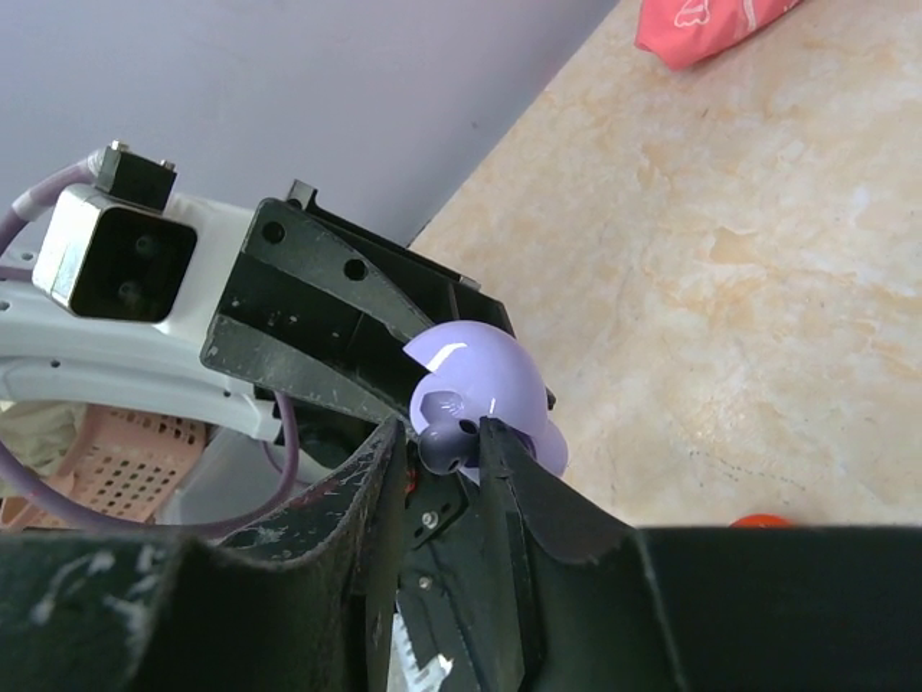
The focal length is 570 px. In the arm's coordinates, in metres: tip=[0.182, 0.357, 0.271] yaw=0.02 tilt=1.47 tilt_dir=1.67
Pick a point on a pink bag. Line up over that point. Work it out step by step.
Pink bag: at (686, 32)
Going straight down, the gripper lands at: (448, 428)
Gap right in the picture: about 0.077 m
Gap up in the picture: about 0.390 m
Picture right, in the arm's axes = (cos(yaw), sin(yaw)) = (cos(0.02), sin(0.02)) = (1.000, 0.020)
Picture up, in the arm's axes = (-sin(yaw), cos(yaw)) = (-0.020, 1.000)
Move = gap right * picture right + gap up * picture up = 0.077 * (1.000, 0.020) + 0.390 * (-0.020, 1.000) = (0.069, 0.392) m
Goal = tip + move = (0.182, 0.357) + (0.069, 0.392) = (0.251, 0.749) m
Length of the move = sqrt(0.069^2 + 0.392^2) = 0.398 m
Lined up already (within 0.02 m)? 0.398 >= 0.02, so no
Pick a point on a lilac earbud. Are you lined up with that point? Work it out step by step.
Lilac earbud: at (481, 375)
Going straight down, the gripper lands at: (448, 428)
Gap right in the picture: about 0.018 m
Gap up in the picture: about 0.006 m
Picture right, in the arm's axes = (cos(yaw), sin(yaw)) = (cos(0.02), sin(0.02)) = (1.000, 0.020)
Picture up, in the arm's axes = (-sin(yaw), cos(yaw)) = (-0.020, 1.000)
Move = gap right * picture right + gap up * picture up = 0.018 * (1.000, 0.020) + 0.006 * (-0.020, 1.000) = (0.018, 0.006) m
Goal = tip + move = (0.182, 0.357) + (0.018, 0.006) = (0.200, 0.363) m
Length of the move = sqrt(0.018^2 + 0.006^2) = 0.019 m
Lined up (within 0.02 m)? 0.019 < 0.02, so yes
